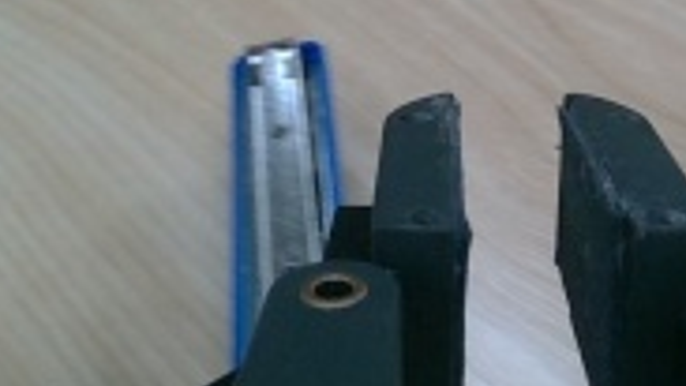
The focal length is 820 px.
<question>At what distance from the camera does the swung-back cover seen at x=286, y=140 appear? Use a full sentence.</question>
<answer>Seen from the camera, the swung-back cover seen at x=286, y=140 lies at a depth of 0.197 m.</answer>
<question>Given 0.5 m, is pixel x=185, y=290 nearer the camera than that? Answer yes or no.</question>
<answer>yes</answer>
